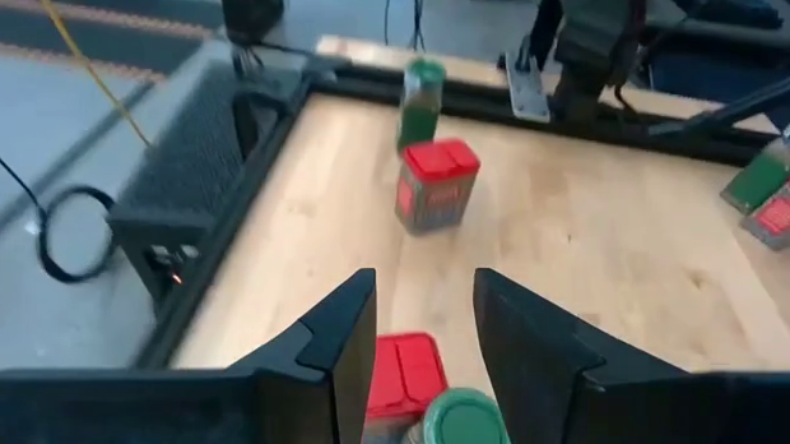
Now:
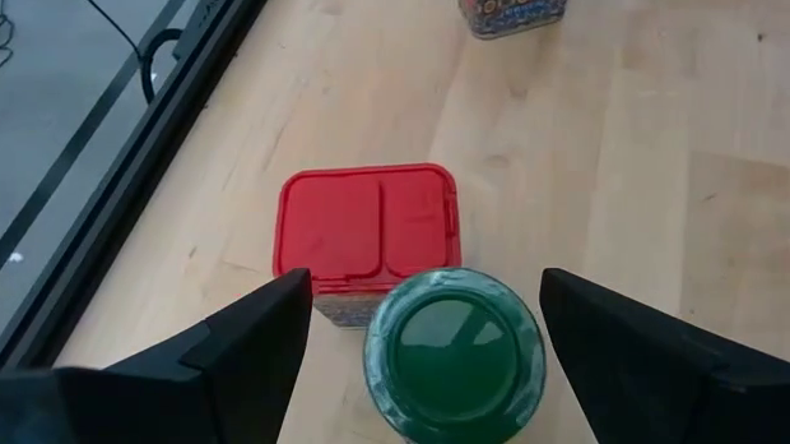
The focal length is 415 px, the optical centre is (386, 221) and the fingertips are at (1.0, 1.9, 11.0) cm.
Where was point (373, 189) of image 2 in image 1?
[393, 349]
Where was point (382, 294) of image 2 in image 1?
[407, 414]
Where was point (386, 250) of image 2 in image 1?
[407, 386]
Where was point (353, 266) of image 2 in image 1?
[388, 398]
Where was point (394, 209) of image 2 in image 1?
[406, 361]
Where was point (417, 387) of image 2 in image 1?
out of view
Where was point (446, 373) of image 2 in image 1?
out of view
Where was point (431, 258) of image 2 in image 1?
[434, 388]
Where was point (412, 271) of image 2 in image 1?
[424, 397]
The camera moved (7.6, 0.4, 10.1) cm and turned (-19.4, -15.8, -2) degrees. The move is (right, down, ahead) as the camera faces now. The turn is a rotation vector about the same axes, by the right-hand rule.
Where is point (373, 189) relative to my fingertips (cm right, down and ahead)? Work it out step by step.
In image 1: (393, 349)
Lens distortion: small
With the camera's turn undone = (393, 349) rotated by (19.4, 15.8, 2) degrees = (507, 208)
Disparity in x = 507 - 373 = 134 px
Pixels from centre = 507 - 386 = 121 px
Depth = (focal length · move right - pixels from centre · move ahead) / disparity = (415 · 7.6 - 121 · 10.1) / 134 = (3154 - 1222.1) / 134 = 1931.9 / 134 = 14.4 cm
Right of the camera = (x - centre x) · depth / focal length = (373 - 386) · 14.4 / 415 = -0.5 cm
Down from the camera = (y - centre y) · depth / focal length = (189 - 221) · 14.4 / 415 = -1.1 cm
From the fingertips = (right, down, depth) - fingertips = (-0.5, -1.1, 14.4) - (1.0, 1.9, 11.0) = (-1.5, -3.0, 3.4) cm
Between the fingers? no
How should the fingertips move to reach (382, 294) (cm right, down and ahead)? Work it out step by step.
In image 1: (407, 414)
Lens distortion: small
With the camera's turn undone = (407, 414) rotated by (19.4, 15.8, 2) degrees = (516, 268)
Disparity in x = 516 - 382 = 134 px
Pixels from centre = 516 - 386 = 130 px
Depth = (focal length · move right - pixels from centre · move ahead) / disparity = (415 · 7.6 - 130 · 10.1) / 134 = (3154 - 1313) / 134 = 1841 / 134 = 13.7 cm
Right of the camera = (x - centre x) · depth / focal length = (382 - 386) · 13.7 / 415 = -0.1 cm
Down from the camera = (y - centre y) · depth / focal length = (294 - 221) · 13.7 / 415 = 2.4 cm
From the fingertips = (right, down, depth) - fingertips = (-0.1, 2.4, 13.7) - (1.0, 1.9, 11.0) = (-1.1, 0.5, 2.7) cm
Between the fingers? no
